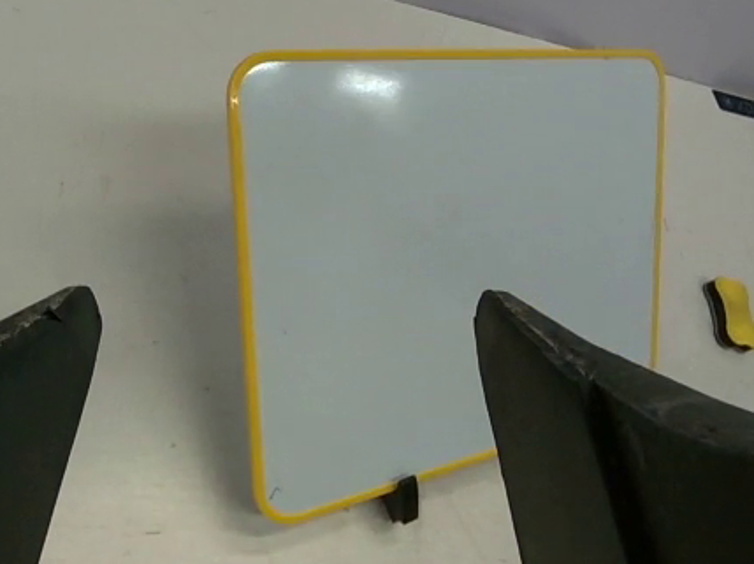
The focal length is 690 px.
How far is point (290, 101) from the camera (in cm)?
38.6
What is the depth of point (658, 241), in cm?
54.0
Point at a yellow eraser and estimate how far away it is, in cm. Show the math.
Position in the image: (733, 325)
Edge pixels: (720, 276), (742, 350)
Apparent size = √((742 − 720)² + (350 − 276)²) = 77 px
Actual size ≈ 7.5 cm
Distance = focal length × actual size ÷ apparent size = 690 × 7.5 ÷ 77 = 67.2 cm
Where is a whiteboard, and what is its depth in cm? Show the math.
Position in the image: (417, 181)
Edge pixels: (446, 54), (449, 468)
Apparent size = √((449 − 446)² + (468 − 54)²) = 414 px
Actual size ≈ 27.3 cm
Distance = focal length × actual size ÷ apparent size = 690 × 27.3 ÷ 414 = 45.5 cm
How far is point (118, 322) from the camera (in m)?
0.47
